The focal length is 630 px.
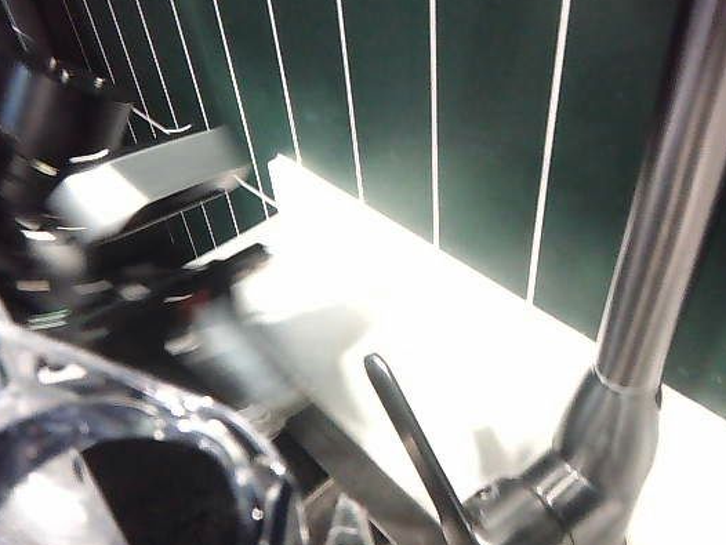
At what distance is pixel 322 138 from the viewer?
18.56 inches

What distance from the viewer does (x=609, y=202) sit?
0.29m

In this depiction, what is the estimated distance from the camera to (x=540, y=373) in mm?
382

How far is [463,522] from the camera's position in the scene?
0.24 metres

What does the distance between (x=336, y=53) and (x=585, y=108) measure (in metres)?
0.18

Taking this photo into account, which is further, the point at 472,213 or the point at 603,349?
the point at 472,213

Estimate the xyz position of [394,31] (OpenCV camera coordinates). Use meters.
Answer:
(0.017, -0.135, 0.352)

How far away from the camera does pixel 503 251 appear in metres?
0.37

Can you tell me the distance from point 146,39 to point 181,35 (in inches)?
3.42

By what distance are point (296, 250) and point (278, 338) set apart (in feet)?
0.33

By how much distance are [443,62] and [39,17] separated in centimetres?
62.9

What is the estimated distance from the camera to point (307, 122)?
1.568 feet

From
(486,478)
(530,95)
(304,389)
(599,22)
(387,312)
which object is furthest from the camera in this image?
(387,312)

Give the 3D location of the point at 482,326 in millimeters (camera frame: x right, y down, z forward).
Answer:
(78, 35, 410)

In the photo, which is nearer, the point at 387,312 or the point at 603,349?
the point at 603,349

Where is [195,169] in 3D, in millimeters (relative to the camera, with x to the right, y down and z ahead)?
(-70, -43, 264)

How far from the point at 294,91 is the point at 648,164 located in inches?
13.53

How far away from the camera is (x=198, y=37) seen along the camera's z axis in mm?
547

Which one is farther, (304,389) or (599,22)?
(304,389)

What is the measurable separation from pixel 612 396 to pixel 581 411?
0.02 m

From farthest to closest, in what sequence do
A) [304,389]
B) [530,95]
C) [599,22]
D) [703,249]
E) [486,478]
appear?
[304,389], [486,478], [530,95], [599,22], [703,249]

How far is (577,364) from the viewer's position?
36.0 cm

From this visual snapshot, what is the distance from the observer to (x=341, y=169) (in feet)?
1.55
